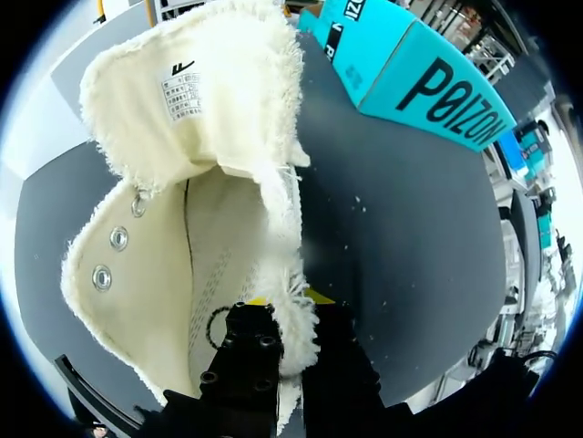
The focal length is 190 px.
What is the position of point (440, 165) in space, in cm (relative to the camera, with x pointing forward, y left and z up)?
(22.9, -23.2, 7.9)

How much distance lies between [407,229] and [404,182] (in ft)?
0.188

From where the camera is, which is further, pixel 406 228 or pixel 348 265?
pixel 406 228

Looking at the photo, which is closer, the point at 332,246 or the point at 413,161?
the point at 332,246

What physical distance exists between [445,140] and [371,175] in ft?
0.773

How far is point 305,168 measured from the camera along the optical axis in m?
0.179

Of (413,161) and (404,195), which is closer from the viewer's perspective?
(404,195)

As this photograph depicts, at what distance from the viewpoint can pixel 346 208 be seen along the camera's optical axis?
175mm

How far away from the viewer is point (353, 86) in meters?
0.207

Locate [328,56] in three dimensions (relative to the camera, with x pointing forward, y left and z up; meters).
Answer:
(0.251, -0.064, 0.284)

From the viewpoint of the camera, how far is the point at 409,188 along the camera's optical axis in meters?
0.199

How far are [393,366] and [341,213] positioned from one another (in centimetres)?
18.1

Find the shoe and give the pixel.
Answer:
(181,275)

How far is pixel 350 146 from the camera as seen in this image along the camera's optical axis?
0.650 feet

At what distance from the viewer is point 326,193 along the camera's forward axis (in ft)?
0.577

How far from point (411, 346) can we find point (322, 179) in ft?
0.693

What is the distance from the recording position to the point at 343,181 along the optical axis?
0.183m

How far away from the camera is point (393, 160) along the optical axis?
20.7cm
